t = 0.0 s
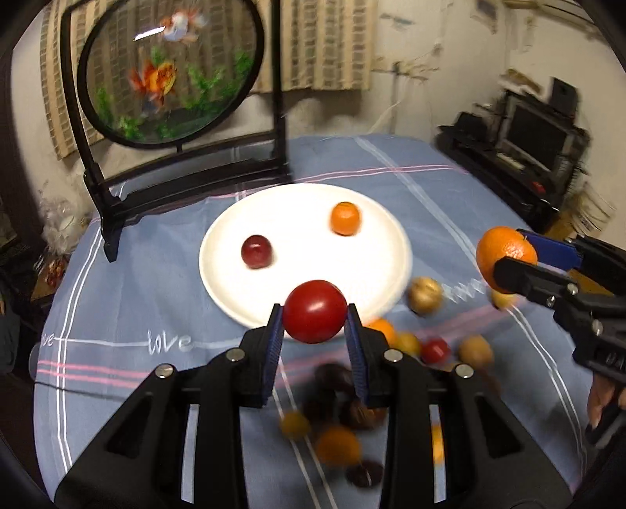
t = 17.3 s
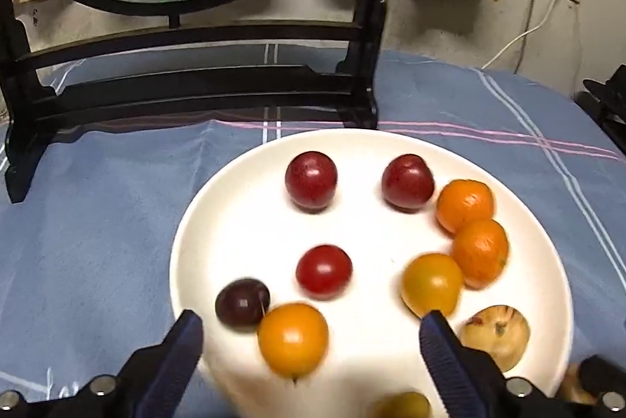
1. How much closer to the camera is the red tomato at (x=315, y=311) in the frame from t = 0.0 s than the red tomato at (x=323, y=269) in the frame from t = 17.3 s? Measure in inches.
3.8 inches
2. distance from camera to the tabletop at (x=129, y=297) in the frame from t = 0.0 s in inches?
9.8 inches
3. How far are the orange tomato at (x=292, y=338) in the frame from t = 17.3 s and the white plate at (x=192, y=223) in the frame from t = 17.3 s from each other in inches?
3.8 inches
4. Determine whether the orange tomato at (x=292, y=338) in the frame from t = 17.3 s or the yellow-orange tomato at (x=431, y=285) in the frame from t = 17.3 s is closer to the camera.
the orange tomato
